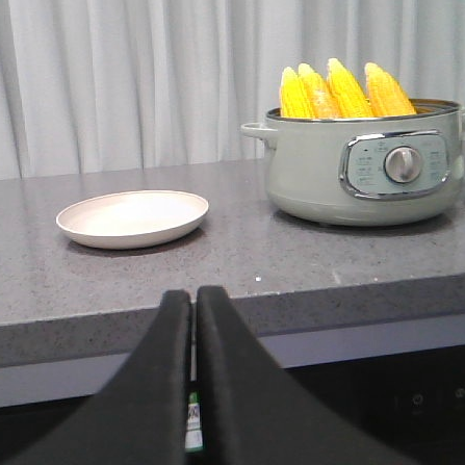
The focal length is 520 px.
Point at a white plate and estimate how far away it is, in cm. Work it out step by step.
Pixel: (132, 220)
Endpoints: (56, 219), (201, 219)
Size in pixels = 201 - 56 = 145 px
Physical size: about 18.7 cm
Depth = focal length * physical size / size in pixels = 520 * 18.7 / 145 = 67.1 cm
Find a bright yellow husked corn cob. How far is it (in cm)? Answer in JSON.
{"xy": [388, 100], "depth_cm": 70.8}
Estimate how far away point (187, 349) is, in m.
0.095
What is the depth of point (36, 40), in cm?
99.9
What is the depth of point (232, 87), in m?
1.055
